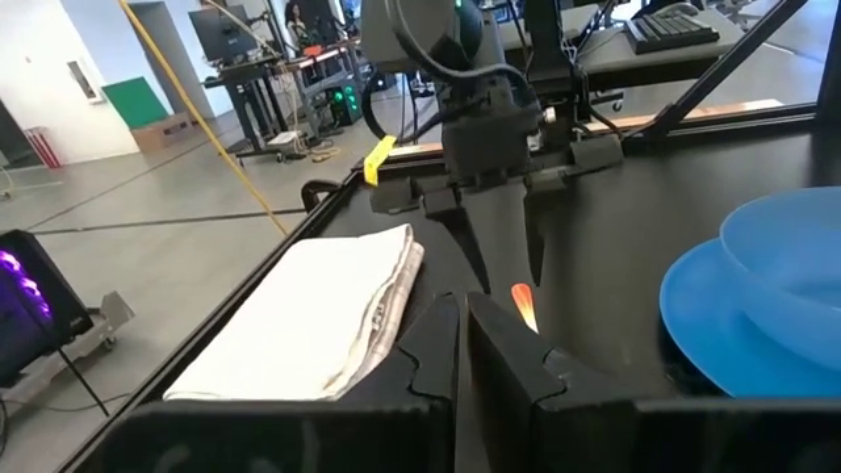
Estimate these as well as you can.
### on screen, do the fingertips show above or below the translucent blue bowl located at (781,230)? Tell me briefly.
In the picture, the fingertips are below the translucent blue bowl located at (781,230).

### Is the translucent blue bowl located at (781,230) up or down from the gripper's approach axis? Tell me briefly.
You'd move down.

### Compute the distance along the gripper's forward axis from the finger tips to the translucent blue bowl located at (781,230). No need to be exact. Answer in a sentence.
To be level with the translucent blue bowl, the gripper must still advance 226 mm.

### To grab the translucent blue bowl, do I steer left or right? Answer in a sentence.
The translucent blue bowl is positioned to the gripper's right.

